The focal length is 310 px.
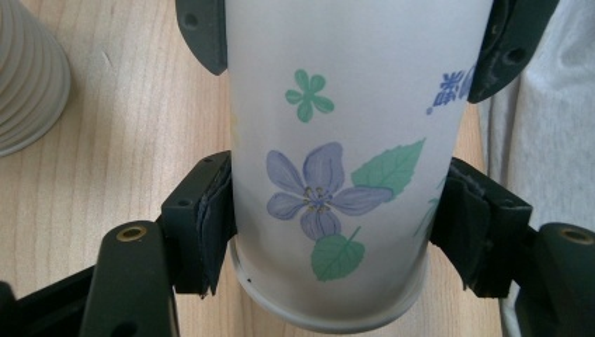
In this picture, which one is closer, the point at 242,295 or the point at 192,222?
the point at 192,222

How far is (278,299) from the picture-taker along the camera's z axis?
70 millimetres

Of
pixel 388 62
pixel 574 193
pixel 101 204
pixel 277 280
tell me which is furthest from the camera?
pixel 574 193

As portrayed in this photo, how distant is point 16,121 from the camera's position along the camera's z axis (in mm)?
118

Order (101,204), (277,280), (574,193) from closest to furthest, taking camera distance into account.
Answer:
(277,280) < (101,204) < (574,193)

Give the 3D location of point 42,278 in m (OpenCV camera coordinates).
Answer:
(-0.106, 0.046, 0.125)

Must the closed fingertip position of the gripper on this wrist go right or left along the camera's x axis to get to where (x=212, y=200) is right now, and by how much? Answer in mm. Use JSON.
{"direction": "left", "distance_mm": 28}

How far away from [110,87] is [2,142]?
0.152 ft

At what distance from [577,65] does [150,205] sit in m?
0.237

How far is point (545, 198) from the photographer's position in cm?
16.1

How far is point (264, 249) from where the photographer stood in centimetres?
6.6

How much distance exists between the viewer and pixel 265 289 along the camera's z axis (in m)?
0.072

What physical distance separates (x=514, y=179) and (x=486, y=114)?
4.2 cm

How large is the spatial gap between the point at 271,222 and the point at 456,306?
146mm

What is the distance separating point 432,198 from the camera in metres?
0.063

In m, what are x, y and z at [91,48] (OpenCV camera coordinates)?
(-0.099, -0.058, 0.145)

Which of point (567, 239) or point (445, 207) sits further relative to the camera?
point (445, 207)

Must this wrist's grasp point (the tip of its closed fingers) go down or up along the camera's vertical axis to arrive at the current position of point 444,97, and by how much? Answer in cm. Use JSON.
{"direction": "up", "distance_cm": 1.9}

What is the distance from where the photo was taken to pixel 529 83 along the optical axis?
0.549ft

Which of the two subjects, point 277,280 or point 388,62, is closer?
point 388,62

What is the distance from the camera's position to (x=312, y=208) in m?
0.057

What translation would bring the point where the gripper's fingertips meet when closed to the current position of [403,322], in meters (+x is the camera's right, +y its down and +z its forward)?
(0.044, 0.070, 0.039)

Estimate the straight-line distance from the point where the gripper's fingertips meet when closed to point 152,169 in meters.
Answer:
0.082

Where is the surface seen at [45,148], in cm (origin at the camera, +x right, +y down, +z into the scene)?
(-11.2, -0.9, 13.4)

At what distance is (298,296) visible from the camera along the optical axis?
0.067 meters

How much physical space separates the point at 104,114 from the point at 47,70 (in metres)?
0.026
